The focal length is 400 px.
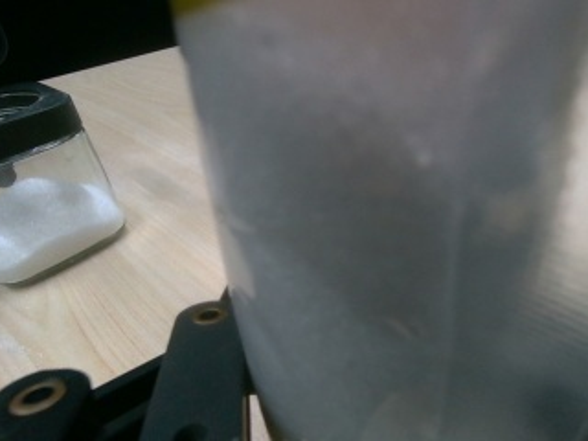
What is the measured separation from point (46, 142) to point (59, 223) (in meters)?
0.044

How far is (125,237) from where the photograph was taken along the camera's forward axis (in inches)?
9.83

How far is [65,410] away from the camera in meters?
0.055

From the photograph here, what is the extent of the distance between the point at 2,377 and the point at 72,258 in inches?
2.95

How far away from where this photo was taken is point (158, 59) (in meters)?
0.590

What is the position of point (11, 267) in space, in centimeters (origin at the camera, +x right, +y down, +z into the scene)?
(-14.3, 2.4, 21.5)

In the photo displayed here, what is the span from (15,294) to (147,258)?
68mm

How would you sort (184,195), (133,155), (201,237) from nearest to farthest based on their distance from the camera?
(201,237), (184,195), (133,155)

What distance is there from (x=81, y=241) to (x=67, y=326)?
0.051 meters

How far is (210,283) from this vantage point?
208 mm

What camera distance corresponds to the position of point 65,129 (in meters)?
0.204

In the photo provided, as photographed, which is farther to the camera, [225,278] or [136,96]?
[136,96]

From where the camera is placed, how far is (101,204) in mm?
233

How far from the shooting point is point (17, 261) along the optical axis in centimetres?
21.5

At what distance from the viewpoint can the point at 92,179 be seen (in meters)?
0.225

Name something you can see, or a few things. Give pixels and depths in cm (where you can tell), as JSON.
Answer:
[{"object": "bag", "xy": [438, 221]}, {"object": "jar", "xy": [28, 184], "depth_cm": 20.5}]

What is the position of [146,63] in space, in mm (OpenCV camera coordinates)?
(-206, -221, 578)

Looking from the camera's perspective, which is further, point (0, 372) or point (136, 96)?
point (136, 96)
